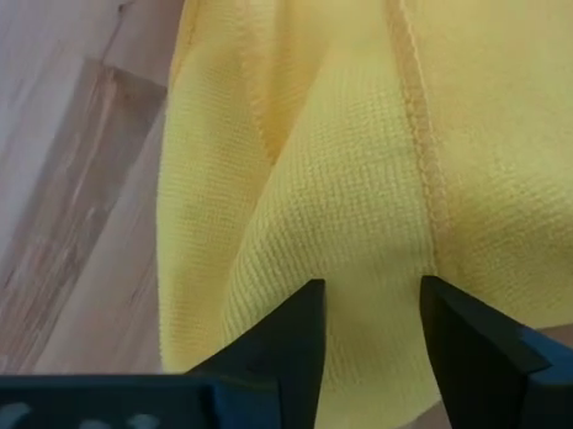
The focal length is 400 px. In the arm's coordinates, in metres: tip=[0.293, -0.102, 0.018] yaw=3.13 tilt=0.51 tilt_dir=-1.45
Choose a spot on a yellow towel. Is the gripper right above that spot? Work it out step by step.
Yellow towel: pixel (471, 141)
Spot straight below the gripper: (371, 295)
Error right in the image ≈ 0.027 m
Error up in the image ≈ 0.040 m
Image right, in the arm's axes = (cos(yaw), sin(yaw)) = (cos(3.13), sin(3.13)) = (-1.000, 0.012)
Image up, in the arm's axes = (-sin(yaw), cos(yaw)) = (-0.012, -1.000)
Move = error right × image right + error up × image up = 0.027 × (-1.000, 0.012) + 0.040 × (-0.012, -1.000) = (-0.027, -0.040) m
Goal = tip + move = (0.293, -0.102) + (-0.027, -0.040) = (0.266, -0.142) m
Length of the move = √((-0.027)² + (-0.040)²) = 0.048 m
Lined up (within 0.02 m)? 0.048 ≥ 0.02, so no
